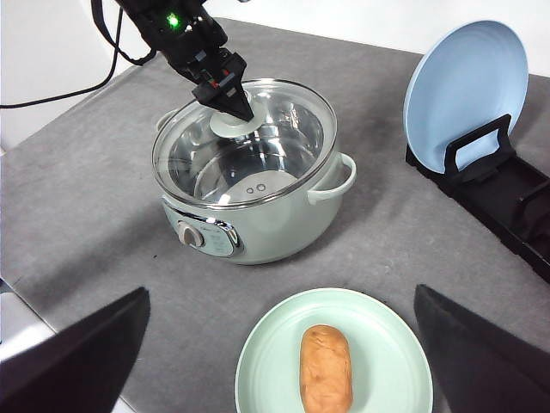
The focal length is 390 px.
Measured from the camera, the spot at x=7, y=292 is 22.4 in away.
Between the spot at x=142, y=392 and the spot at x=286, y=89, the greater distance from the camera belongs to the spot at x=286, y=89.
The distance separating the spot at x=168, y=374 and the spot at x=113, y=274 is roughly 7.1 in.
Of the two, the spot at x=168, y=374 and the spot at x=113, y=274, the one nearest the camera is the spot at x=168, y=374.
Going straight from the spot at x=7, y=292 to the spot at x=286, y=89 covers 19.7 in.
In camera coordinates, the spot at x=283, y=34 has a depth of 36.6 in.
The spot at x=279, y=56 appears at a camera distance of 34.1 in.
